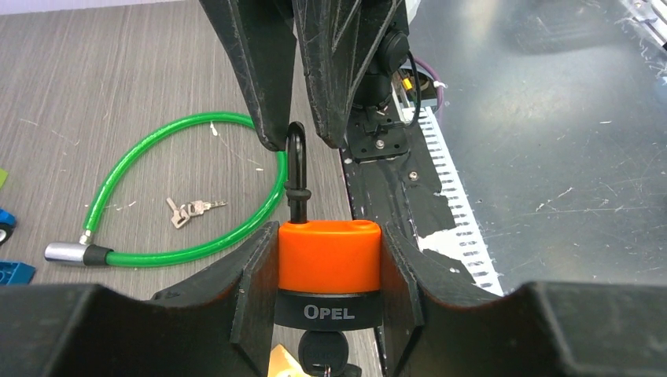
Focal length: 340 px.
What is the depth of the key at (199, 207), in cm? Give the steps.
Real span ~ 3.4 cm
Endpoints: (187, 211), (218, 201)
Apparent span = sqrt((218 - 187)**2 + (211 - 201)**2) = 33 px
Depth = focal length * real span / apparent span = 340 * 3.4 / 33 = 35.0 cm
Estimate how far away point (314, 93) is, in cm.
12.7
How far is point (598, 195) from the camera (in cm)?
38.0
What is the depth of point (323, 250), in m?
0.131
